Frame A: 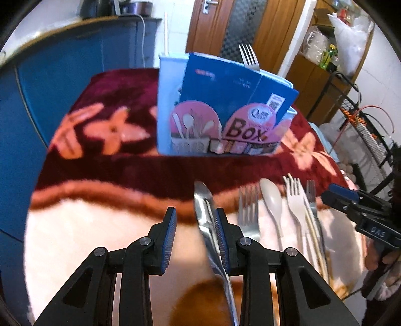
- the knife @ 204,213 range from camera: 0.14 m
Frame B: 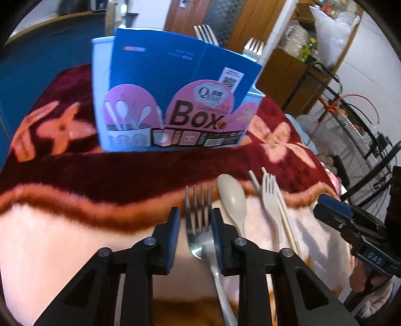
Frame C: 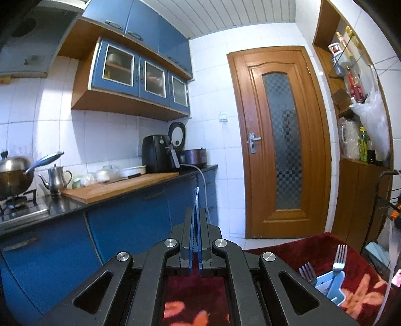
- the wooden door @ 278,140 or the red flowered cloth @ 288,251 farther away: the wooden door
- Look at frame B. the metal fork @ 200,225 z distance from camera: 0.12 m
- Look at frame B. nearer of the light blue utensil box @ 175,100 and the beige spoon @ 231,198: the light blue utensil box
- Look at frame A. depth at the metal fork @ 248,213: 0.15 m
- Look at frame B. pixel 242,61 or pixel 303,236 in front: pixel 242,61
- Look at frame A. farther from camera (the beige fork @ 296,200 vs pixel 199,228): the beige fork @ 296,200
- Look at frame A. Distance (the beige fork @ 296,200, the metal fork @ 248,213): 0.07 m
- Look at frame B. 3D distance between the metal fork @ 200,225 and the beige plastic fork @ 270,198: 0.08 m
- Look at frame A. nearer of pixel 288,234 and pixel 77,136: pixel 288,234
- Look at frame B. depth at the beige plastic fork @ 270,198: 0.15 m
